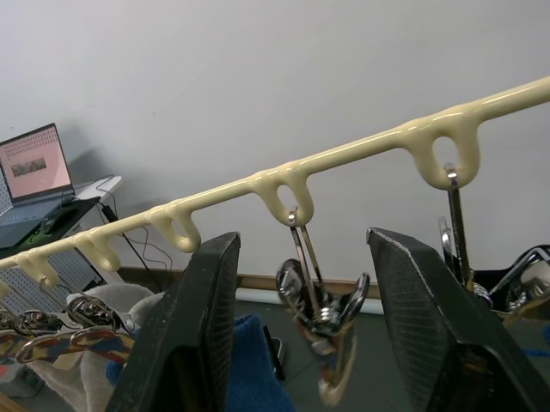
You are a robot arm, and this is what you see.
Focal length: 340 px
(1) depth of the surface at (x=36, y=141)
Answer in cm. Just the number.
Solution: 108.5
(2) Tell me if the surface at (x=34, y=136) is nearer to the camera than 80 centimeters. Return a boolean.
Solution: False
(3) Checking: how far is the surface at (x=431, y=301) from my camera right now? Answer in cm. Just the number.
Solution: 6.5
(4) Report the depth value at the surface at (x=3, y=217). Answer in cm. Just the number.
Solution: 110.0
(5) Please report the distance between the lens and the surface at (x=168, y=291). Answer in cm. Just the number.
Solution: 7.1
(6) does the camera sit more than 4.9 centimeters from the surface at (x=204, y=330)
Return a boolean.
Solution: True
